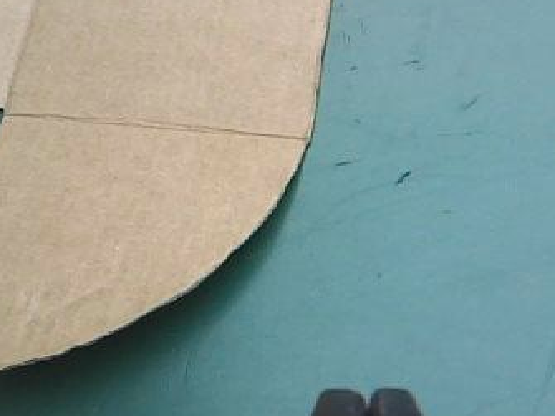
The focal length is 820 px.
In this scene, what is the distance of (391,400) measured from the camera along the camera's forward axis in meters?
0.112

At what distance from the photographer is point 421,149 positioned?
0.216 m

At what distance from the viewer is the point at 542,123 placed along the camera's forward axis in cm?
20.7

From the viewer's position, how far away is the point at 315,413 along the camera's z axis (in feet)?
0.353

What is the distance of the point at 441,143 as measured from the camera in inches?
8.45

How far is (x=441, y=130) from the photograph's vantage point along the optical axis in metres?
0.215
